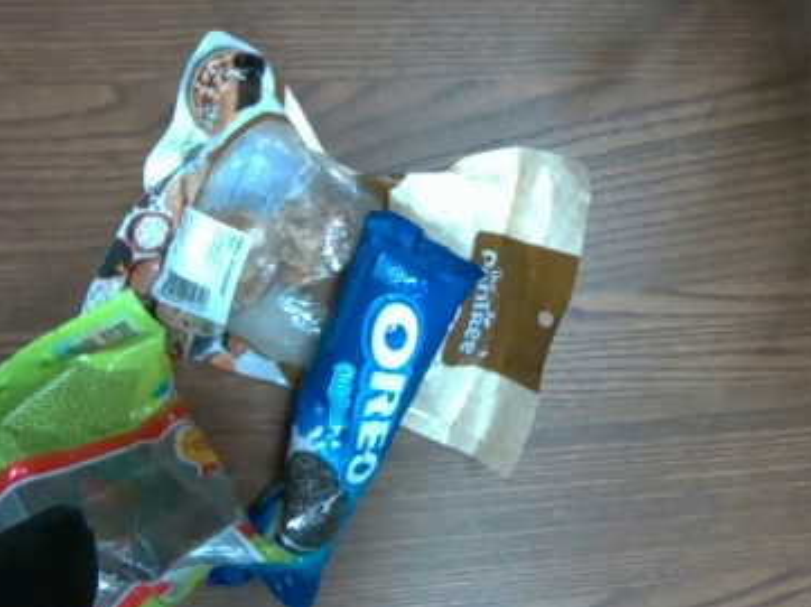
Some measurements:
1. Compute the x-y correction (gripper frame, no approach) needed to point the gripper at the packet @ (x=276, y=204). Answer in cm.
8.6 centimeters left, 3.6 centimeters down.
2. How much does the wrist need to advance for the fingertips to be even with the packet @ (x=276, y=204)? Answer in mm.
About 241 millimeters.
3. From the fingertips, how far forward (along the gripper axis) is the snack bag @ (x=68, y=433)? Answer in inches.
About 7.1 inches.
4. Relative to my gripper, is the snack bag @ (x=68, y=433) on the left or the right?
Left.
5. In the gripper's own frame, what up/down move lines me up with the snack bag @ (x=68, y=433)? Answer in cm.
11.8 centimeters down.
